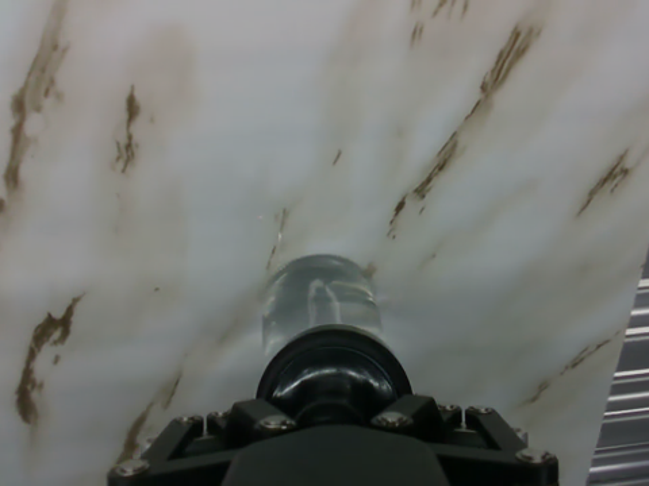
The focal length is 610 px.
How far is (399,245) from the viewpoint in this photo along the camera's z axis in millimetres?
347

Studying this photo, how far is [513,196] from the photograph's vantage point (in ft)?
1.10

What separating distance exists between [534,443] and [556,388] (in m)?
0.06

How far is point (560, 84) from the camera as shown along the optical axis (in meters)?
0.30

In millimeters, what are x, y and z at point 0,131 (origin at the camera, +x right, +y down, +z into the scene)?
(-152, -52, 293)

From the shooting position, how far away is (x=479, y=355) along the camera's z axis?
400 millimetres

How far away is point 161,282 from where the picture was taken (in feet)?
1.14

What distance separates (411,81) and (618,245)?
0.17m

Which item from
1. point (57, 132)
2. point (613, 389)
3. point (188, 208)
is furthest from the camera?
point (613, 389)

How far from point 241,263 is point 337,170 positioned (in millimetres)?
78

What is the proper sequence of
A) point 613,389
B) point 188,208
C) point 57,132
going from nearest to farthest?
point 57,132, point 188,208, point 613,389

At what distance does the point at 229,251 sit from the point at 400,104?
0.12 m

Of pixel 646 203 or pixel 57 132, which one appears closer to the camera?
pixel 57 132

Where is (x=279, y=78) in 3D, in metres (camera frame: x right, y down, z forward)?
(-0.021, -0.078, 0.289)

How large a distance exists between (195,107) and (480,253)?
180 millimetres

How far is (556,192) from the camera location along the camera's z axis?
0.34 meters

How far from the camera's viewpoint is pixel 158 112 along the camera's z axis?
0.963 ft

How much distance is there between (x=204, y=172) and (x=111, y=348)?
0.431ft

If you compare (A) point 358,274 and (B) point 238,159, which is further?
(A) point 358,274

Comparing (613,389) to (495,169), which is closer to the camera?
(495,169)

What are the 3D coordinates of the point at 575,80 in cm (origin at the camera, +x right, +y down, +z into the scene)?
(12.6, -8.2, 30.2)

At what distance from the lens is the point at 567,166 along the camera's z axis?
329mm

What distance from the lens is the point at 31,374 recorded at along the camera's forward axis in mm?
374
